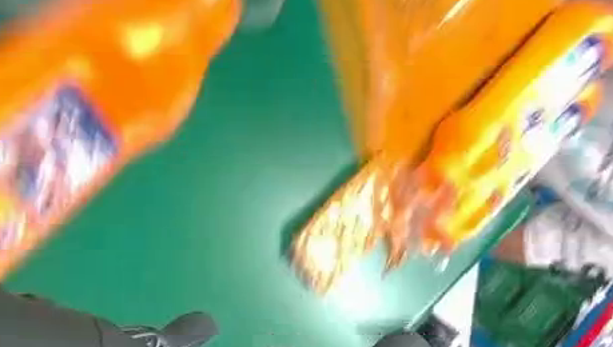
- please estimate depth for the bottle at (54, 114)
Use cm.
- 23.9 cm.
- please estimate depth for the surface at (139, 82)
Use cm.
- 26.3 cm.
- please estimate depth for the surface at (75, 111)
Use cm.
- 24.6 cm.
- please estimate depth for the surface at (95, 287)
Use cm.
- 39.8 cm.
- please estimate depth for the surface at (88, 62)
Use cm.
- 24.1 cm.
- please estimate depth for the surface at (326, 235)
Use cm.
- 59.3 cm.
